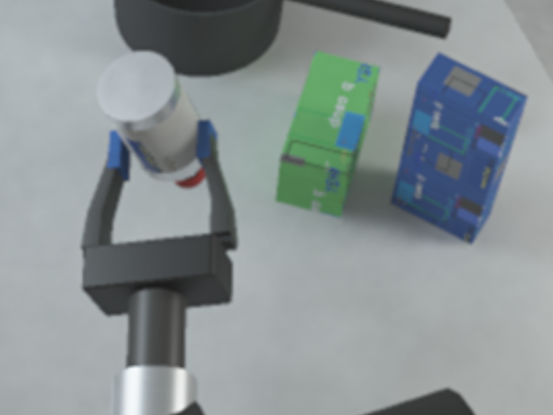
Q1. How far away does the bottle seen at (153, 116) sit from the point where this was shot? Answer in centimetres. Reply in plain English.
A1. Estimated at 117 cm.

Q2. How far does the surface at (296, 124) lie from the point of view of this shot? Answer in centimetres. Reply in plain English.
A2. The depth is 138 cm.

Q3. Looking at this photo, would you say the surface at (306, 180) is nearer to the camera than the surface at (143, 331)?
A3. nope

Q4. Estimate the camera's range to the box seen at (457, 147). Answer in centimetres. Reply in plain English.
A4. Close to 131 cm.

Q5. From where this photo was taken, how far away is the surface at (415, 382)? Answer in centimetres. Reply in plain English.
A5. 132 cm or so.

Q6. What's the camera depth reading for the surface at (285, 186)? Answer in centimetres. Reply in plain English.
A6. It's about 140 cm away.

